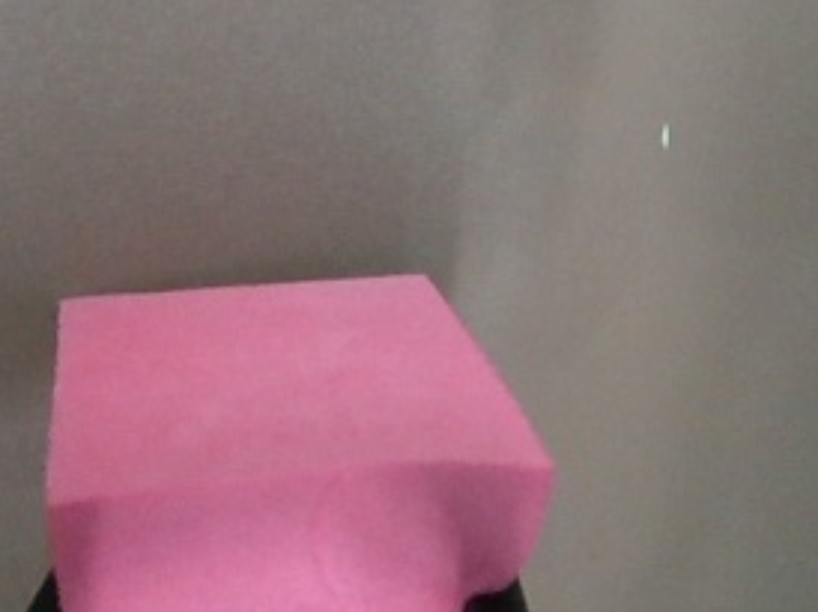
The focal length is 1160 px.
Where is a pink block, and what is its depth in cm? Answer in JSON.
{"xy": [297, 470], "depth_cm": 12.7}
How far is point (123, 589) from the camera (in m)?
0.125
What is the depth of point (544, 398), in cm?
22.7
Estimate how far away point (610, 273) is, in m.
0.228
